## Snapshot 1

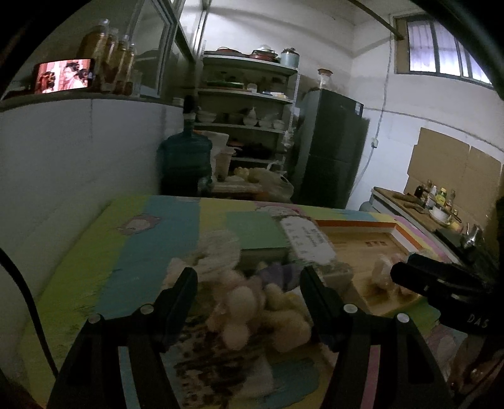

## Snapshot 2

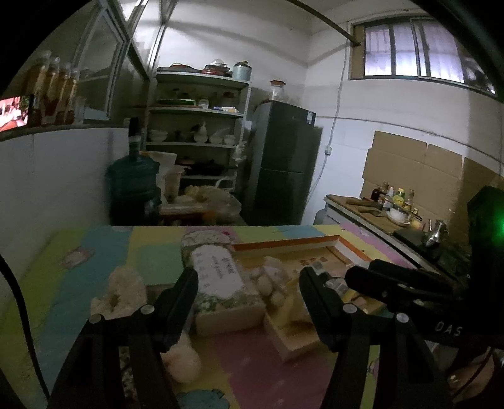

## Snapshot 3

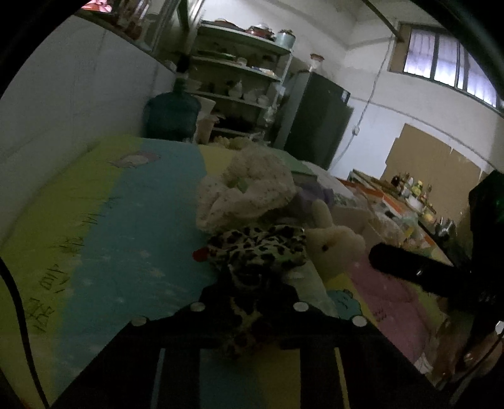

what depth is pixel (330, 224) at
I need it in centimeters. 16.1
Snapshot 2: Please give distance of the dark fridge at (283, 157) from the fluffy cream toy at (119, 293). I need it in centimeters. 199.7
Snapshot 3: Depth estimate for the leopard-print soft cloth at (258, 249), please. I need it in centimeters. 11.5
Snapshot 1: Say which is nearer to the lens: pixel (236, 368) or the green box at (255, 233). pixel (236, 368)
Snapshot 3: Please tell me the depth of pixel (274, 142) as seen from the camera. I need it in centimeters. 207.2
